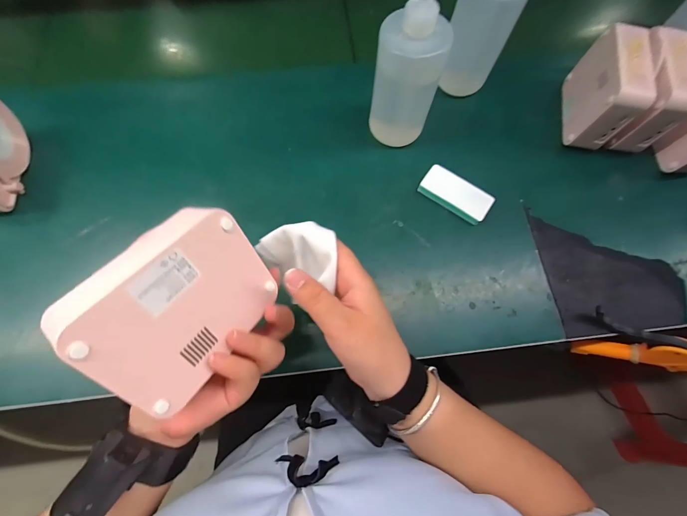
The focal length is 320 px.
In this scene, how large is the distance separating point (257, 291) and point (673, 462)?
1209 millimetres

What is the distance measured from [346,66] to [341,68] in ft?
0.04

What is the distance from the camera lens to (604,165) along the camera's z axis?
459 millimetres

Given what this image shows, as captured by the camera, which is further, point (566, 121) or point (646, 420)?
point (646, 420)

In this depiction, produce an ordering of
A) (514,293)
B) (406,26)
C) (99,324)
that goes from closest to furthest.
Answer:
(99,324) → (406,26) → (514,293)

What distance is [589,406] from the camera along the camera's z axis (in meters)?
1.02

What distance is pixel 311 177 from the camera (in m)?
0.45

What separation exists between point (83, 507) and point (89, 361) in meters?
0.12

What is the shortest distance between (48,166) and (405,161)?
0.49 meters

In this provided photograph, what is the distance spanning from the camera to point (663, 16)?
19.23 inches

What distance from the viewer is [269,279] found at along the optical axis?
10.71 inches

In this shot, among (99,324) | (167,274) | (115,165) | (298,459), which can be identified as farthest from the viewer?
(115,165)

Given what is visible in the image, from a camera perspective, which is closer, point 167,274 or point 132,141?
point 167,274

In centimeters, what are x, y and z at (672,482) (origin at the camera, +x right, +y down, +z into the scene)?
(87.4, 59.7, 84.7)

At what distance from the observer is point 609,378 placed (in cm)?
93.3

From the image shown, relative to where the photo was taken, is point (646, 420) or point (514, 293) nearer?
point (514, 293)

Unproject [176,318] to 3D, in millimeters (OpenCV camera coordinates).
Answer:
(-113, 41, 215)

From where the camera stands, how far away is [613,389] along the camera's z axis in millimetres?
929

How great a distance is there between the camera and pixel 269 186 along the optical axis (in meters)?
0.45

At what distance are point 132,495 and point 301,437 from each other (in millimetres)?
148

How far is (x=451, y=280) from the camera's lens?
393 millimetres

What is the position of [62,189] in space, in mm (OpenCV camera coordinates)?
(-378, -92, 429)

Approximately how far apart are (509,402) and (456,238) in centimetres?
124.4
